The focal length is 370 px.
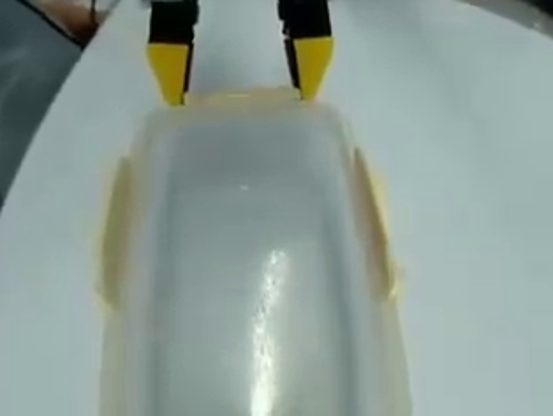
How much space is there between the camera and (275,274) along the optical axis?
0.608 feet

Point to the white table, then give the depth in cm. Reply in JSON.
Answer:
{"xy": [550, 288], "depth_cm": 22.4}

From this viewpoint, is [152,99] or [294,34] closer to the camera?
[294,34]

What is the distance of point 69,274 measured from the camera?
21.1 centimetres

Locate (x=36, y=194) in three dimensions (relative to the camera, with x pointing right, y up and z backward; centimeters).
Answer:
(-18.5, 2.1, -24.9)

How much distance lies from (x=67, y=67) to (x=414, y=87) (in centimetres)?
37.4

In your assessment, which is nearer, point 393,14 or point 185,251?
point 185,251

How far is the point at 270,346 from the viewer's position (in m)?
0.161

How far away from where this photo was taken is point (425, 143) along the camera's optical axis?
11.64 inches

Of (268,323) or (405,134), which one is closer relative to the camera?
(268,323)

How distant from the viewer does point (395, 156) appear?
11.12 inches

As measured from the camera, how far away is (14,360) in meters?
0.175

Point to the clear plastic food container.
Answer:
(250, 277)

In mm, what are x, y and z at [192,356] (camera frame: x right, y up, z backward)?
(-38, -66, -156)

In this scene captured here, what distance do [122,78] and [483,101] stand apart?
36.9 centimetres

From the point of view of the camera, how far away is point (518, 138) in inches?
12.72

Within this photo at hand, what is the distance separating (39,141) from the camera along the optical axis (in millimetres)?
285

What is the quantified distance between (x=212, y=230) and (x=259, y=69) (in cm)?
20.4

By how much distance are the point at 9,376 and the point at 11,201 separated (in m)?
0.142
